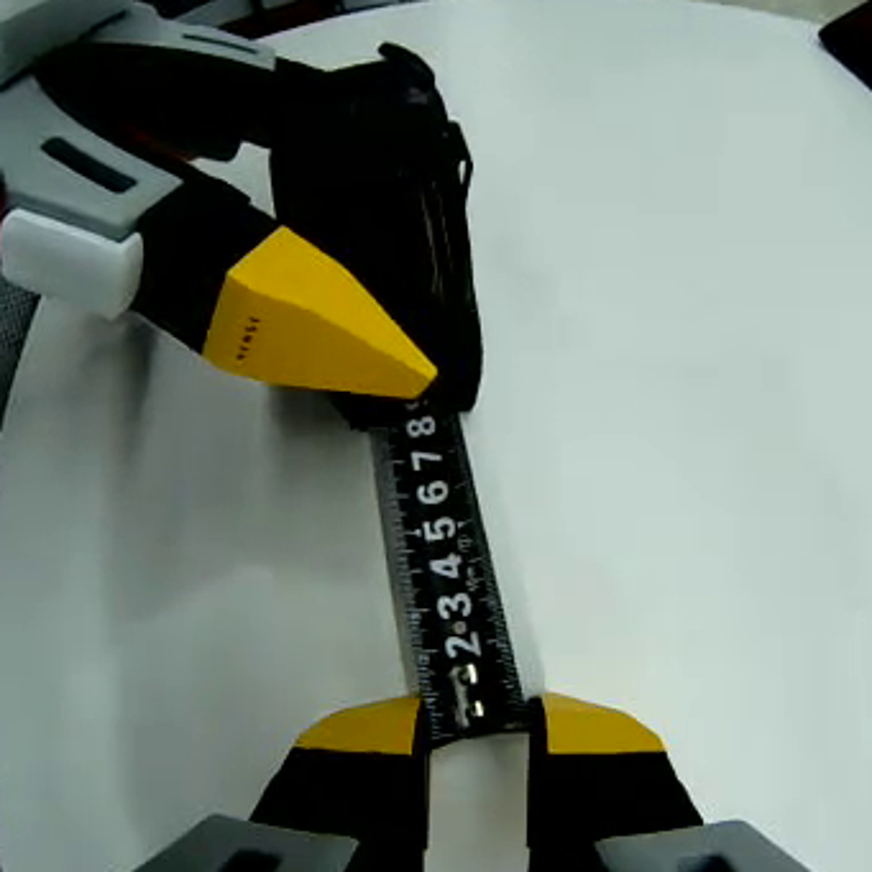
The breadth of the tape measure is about 2 centimetres.
